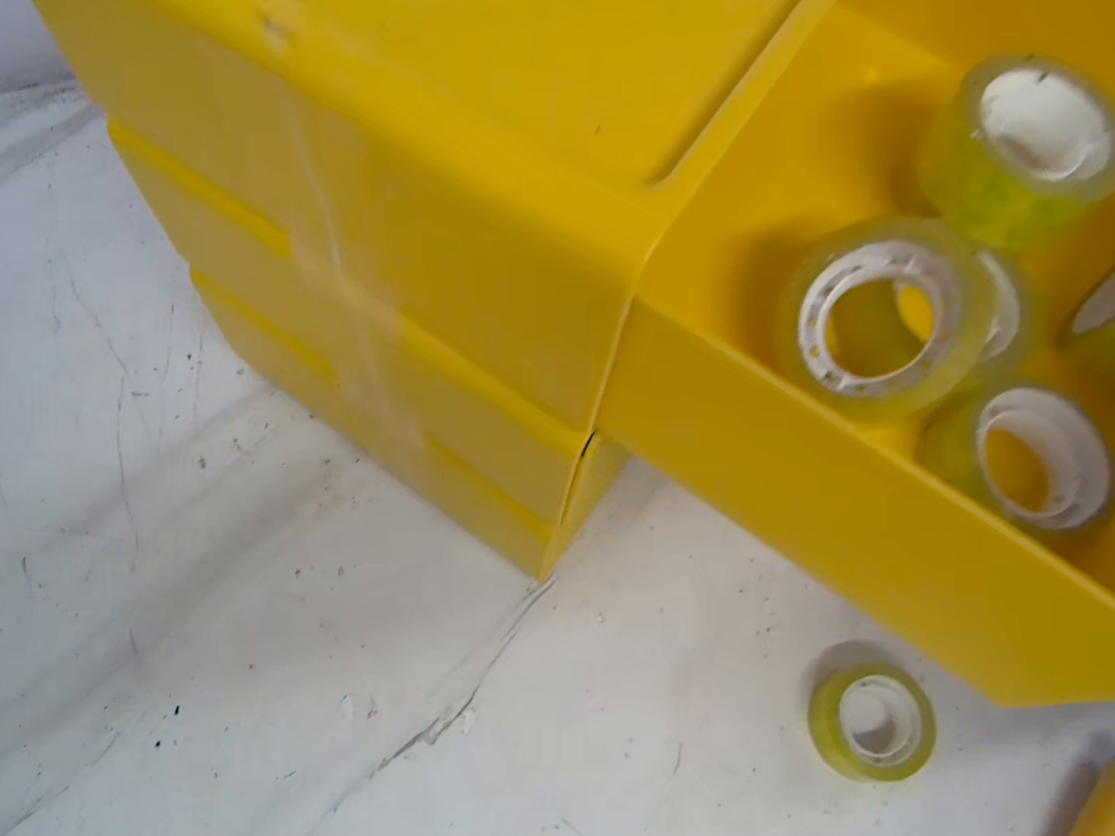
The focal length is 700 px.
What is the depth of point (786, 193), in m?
0.221
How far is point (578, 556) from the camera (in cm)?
34.5
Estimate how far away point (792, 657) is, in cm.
32.7
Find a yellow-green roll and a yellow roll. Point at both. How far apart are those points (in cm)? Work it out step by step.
Yellow-green roll: at (1025, 412), depth ≈ 18.7 cm
Yellow roll: at (873, 727), depth ≈ 31.5 cm
Gap across the image ≈ 12.0 cm
Depth gap = 31.5 − 18.7 = 12.8 cm
Total distance = √(gap across the image² + depth gap²) = √(12.0² + 12.8²) = 17.5 cm
